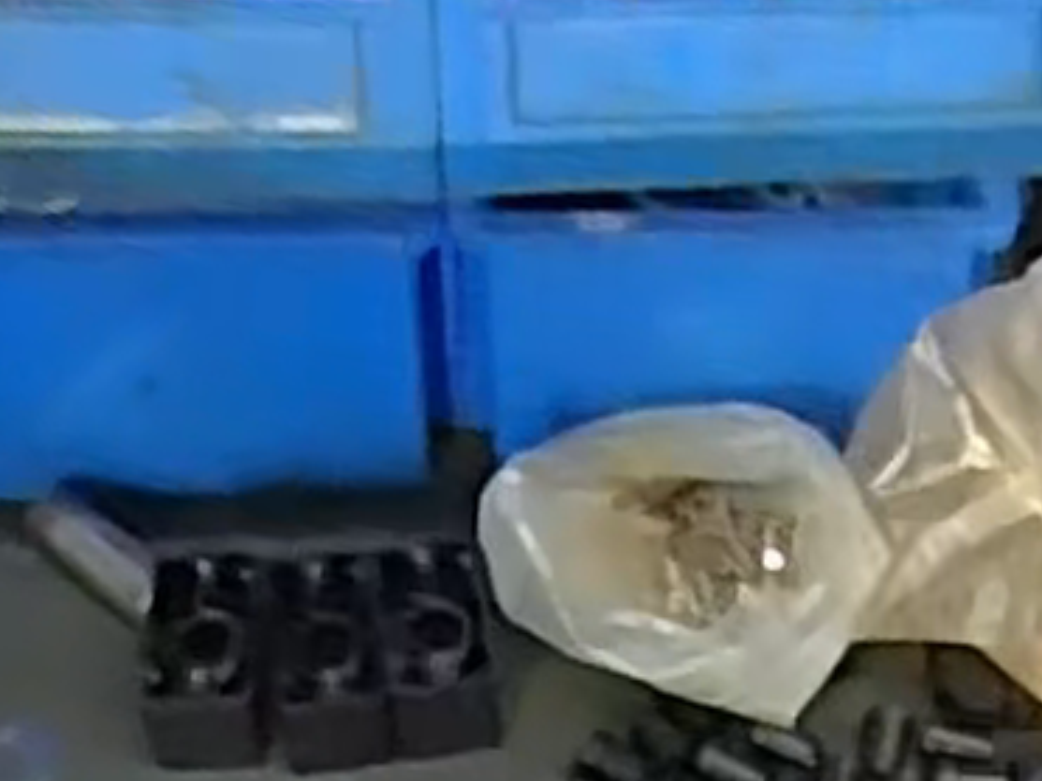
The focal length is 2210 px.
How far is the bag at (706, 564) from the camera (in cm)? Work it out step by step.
Edges: (477, 545), (886, 545)
Physical size ≈ 11.3 cm
Apparent size = 886 - 477 = 409 px
Depth = focal length * physical size / apparent size = 2210 * 11.3 / 409 = 61.1 cm
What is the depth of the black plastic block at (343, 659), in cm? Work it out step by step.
Edges: (139, 668), (496, 652)
Physical size ≈ 9.6 cm
Apparent size = sqrt((496 - 139)^2 + (668 - 652)^2) = 357 px
Depth = focal length * physical size / apparent size = 2210 * 9.6 / 357 = 59.4 cm
